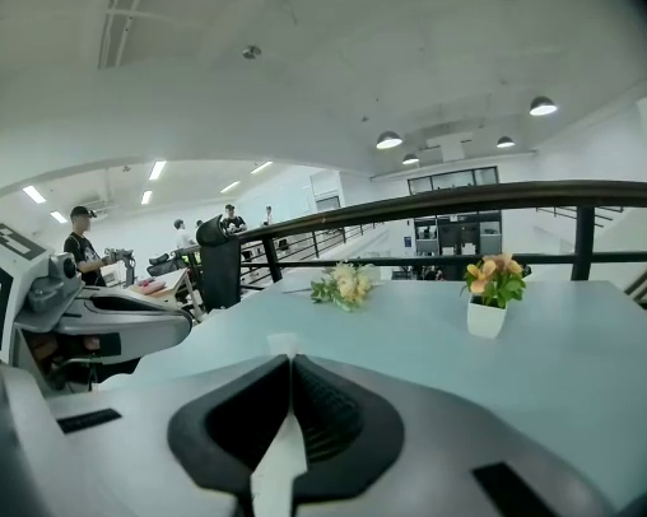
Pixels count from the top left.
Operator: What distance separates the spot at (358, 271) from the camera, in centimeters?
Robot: 59.5 centimeters
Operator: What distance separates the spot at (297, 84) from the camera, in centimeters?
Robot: 265.6 centimeters
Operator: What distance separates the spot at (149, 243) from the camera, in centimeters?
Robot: 397.0 centimeters
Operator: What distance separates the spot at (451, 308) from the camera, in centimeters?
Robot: 39.6 centimeters
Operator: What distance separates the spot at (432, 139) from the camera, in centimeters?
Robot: 469.2 centimeters
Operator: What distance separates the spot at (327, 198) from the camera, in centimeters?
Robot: 547.2 centimeters
